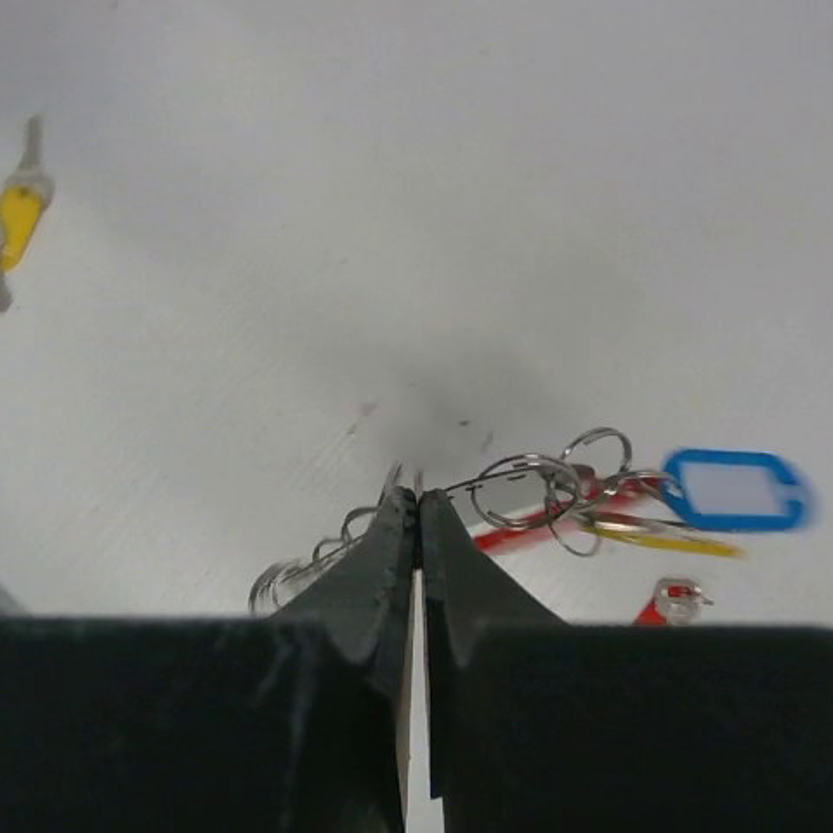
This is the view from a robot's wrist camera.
<question>If the blue-tagged key at <733, 490> started tipping sideways toward the yellow-tagged key at <28, 191>, which side of the blue-tagged key at <733, 490>, left or right as the camera sees it, would need a brace?</question>
<answer>left</answer>
<question>After the wrist spins the camera 180 degrees about its viewing axis, where does the blue-tagged key at <733, 490> appear, left or right?</question>
<answer>left</answer>
